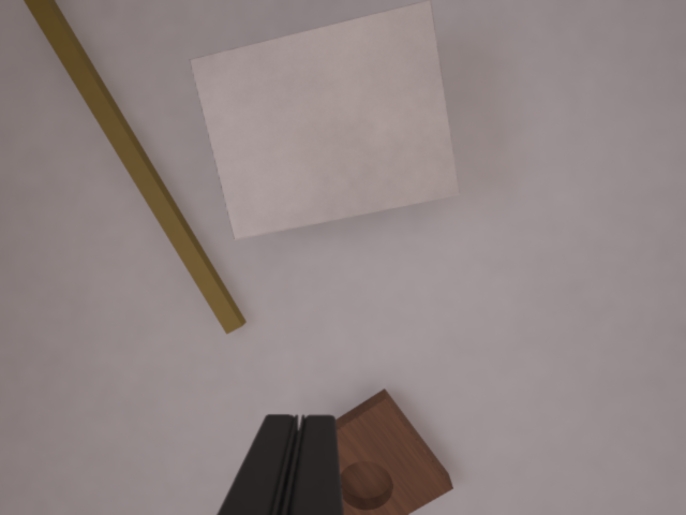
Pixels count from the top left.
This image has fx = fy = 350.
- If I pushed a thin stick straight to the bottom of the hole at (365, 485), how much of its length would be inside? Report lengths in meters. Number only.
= 0.01
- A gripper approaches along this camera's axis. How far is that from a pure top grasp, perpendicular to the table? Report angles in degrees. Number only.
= 10
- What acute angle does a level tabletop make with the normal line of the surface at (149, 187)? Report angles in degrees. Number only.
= 90
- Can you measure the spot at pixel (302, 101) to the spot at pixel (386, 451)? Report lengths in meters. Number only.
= 0.22
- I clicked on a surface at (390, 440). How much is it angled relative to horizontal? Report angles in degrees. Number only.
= 0
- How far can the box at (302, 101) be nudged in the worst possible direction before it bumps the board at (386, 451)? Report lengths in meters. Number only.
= 0.12
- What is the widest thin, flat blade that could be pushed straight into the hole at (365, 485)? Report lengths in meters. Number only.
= 0.04
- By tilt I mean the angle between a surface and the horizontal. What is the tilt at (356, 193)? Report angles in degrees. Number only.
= 0
